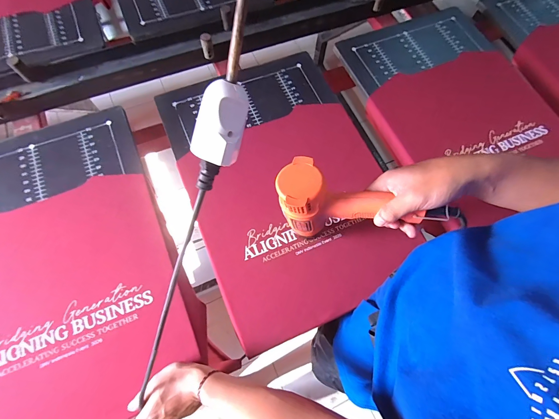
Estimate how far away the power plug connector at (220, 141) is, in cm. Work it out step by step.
Opposite edges: (230, 82), (204, 190)
True size ≈ 9.6 cm
Size in pixels = sqrt((230 - 204)^2 + (190 - 82)^2) = 111 px
Focal length ≈ 280 px
Distance from the camera = focal length * true size / size in pixels = 280 * 9.6 / 111 = 24.2 cm
